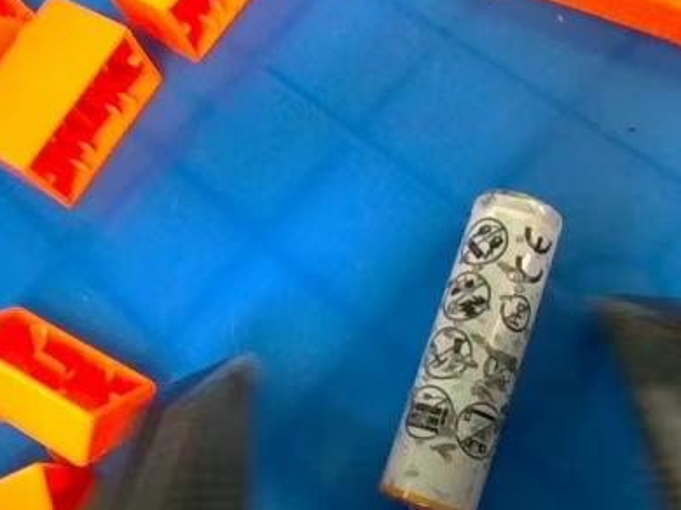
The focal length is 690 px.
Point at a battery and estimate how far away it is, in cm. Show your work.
Location: (447, 430)
Opposite edges: (429, 340), (517, 369)
Size in pixels = √((517 − 429)² + (369 − 340)²) = 93 px
Physical size ≈ 1.3 cm
Distance from the camera = focal length × physical size / size in pixels = 690 × 1.3 / 93 = 9.6 cm
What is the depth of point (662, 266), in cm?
11.1
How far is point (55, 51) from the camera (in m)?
0.120
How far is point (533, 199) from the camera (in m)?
0.105
